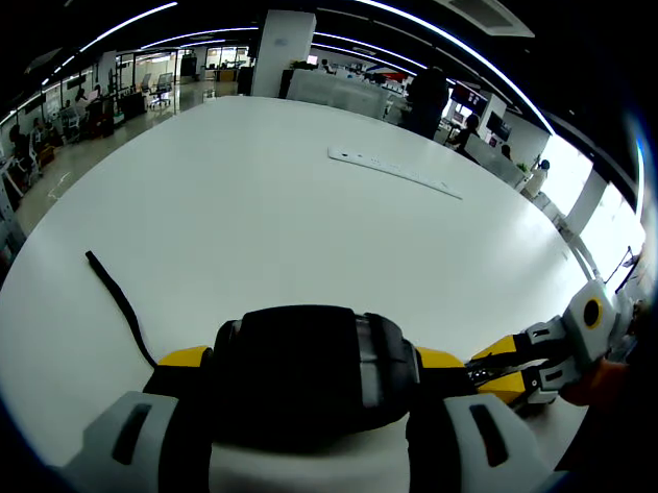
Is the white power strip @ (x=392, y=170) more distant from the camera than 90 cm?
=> No.
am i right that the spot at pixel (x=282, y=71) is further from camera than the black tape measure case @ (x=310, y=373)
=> Yes.
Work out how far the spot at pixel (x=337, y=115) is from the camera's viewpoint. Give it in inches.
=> Somewhere near 26.8 in.
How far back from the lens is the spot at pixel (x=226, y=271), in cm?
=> I'd estimate 15.7 cm.
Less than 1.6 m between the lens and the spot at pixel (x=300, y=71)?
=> Yes.
